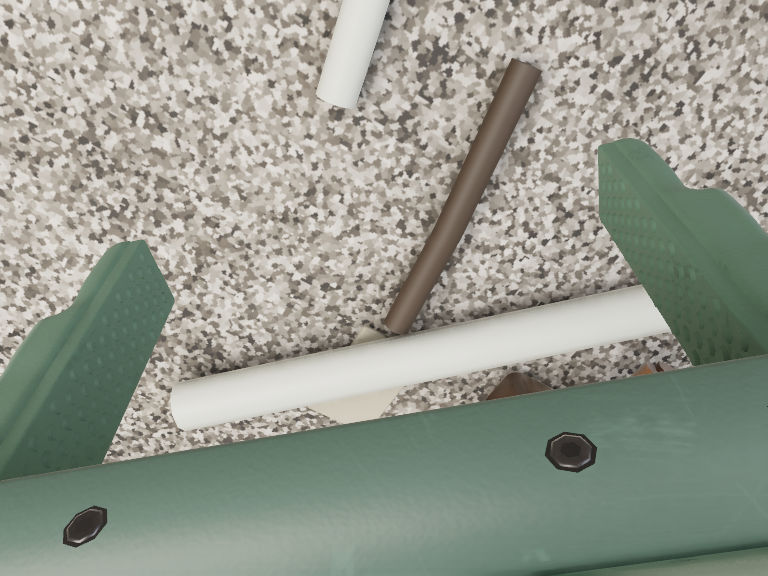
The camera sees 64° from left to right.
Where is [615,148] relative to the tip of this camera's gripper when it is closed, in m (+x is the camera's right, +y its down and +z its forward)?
(0.055, -0.016, -0.016)

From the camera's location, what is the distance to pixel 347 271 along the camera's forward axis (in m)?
0.426

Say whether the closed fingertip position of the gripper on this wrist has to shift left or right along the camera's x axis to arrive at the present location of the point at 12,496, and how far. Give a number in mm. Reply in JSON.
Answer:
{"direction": "left", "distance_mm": 39}

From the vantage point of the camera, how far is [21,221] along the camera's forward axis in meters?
0.403

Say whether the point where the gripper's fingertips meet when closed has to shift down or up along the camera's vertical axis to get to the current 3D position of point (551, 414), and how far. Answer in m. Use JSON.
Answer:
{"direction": "down", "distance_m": 0.028}

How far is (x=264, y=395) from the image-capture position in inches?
16.75

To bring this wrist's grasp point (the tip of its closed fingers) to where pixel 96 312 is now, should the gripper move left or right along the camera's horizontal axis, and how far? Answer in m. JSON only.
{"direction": "left", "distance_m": 0.056}

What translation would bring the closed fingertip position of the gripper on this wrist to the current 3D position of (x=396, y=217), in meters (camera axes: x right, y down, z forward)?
(0.012, -0.032, 0.255)

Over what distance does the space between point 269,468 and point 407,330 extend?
1.205 ft

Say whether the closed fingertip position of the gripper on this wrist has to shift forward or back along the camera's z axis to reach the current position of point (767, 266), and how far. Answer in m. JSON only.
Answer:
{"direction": "back", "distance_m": 0.059}

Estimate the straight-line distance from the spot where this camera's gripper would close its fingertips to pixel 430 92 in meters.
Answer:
0.241

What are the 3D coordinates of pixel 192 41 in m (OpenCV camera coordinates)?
(-0.110, -0.142, 0.351)

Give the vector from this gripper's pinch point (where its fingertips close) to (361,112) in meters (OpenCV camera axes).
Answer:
(-0.010, -0.092, 0.221)

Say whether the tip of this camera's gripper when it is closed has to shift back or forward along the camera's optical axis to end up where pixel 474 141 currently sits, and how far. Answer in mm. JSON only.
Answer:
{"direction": "forward", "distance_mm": 220}

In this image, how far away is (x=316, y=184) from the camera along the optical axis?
0.395 meters

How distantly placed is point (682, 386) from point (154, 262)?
13.0 cm

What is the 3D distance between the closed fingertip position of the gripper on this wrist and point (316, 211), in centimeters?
25.8

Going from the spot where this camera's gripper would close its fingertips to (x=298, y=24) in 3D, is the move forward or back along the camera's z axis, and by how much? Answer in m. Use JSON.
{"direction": "forward", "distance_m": 0.196}

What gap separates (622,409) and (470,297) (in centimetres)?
38.0

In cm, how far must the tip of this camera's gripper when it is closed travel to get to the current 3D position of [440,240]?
24.6
